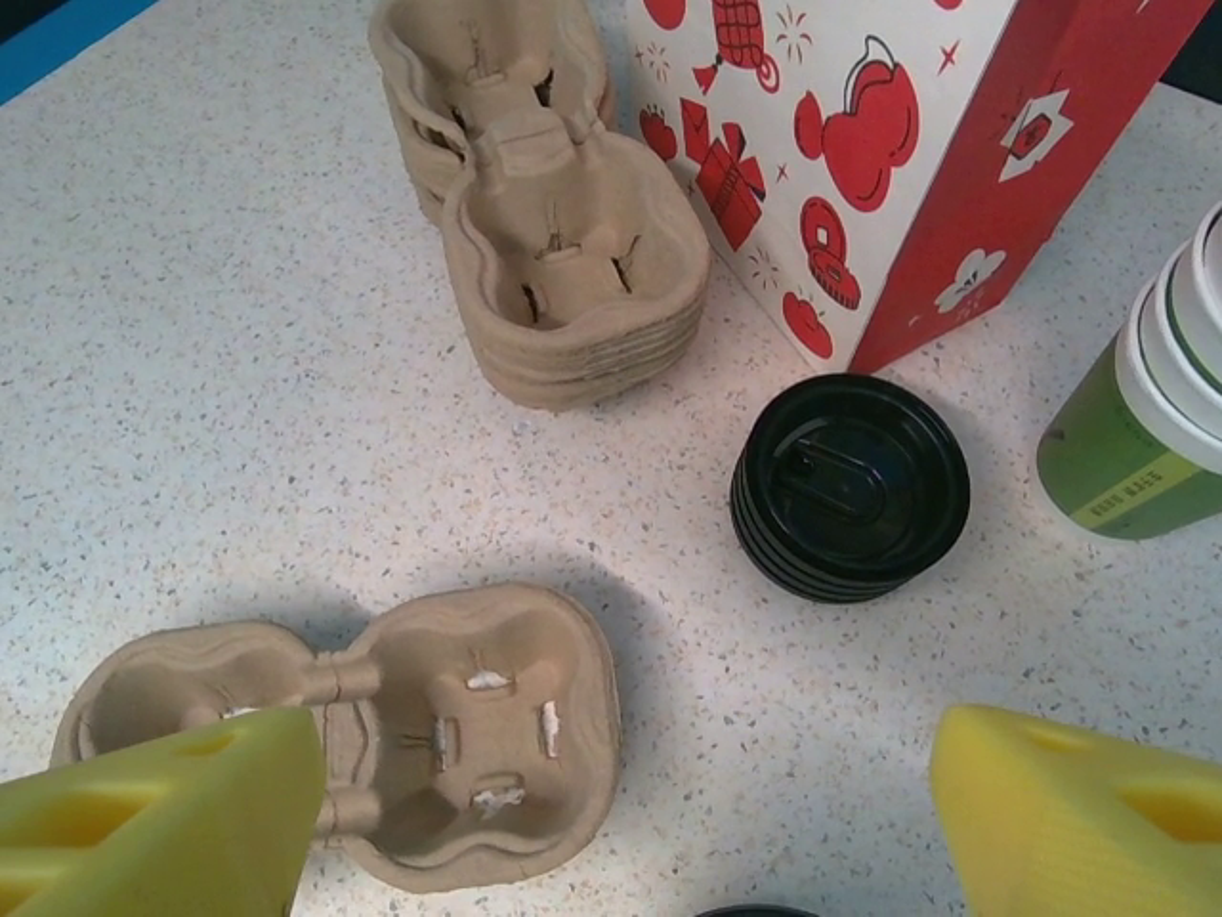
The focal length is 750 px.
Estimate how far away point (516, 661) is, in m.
0.318
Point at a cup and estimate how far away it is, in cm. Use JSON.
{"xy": [1127, 467], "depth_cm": 27.6}
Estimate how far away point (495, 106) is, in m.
0.379
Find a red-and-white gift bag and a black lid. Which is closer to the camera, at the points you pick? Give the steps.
Red-and-white gift bag: pixel (881, 157), depth ≈ 26.6 cm
Black lid: pixel (850, 495), depth ≈ 30.9 cm
Depths: 26.6 < 30.9
Closer: red-and-white gift bag
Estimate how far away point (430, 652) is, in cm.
30.4
